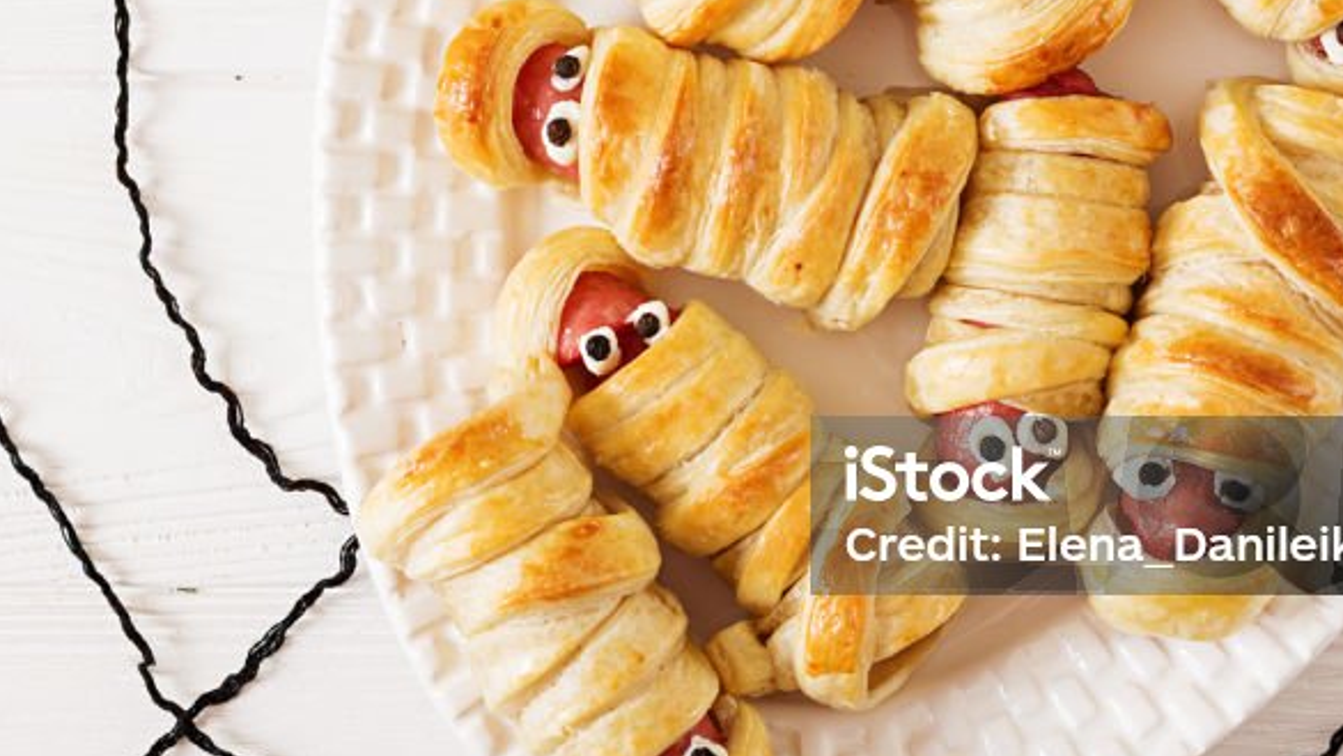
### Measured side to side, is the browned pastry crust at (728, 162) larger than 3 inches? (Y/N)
N

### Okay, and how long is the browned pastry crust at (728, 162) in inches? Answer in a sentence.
In real life, the browned pastry crust at (728, 162) is about 3.6 inches long.

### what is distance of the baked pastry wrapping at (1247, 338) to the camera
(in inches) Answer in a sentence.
The z-distance from the camera to the baked pastry wrapping at (1247, 338) is 18.2 inches.

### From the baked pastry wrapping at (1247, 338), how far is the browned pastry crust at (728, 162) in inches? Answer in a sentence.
The browned pastry crust at (728, 162) lies at a distance from the baked pastry wrapping at (1247, 338) of about 3.7 inches.

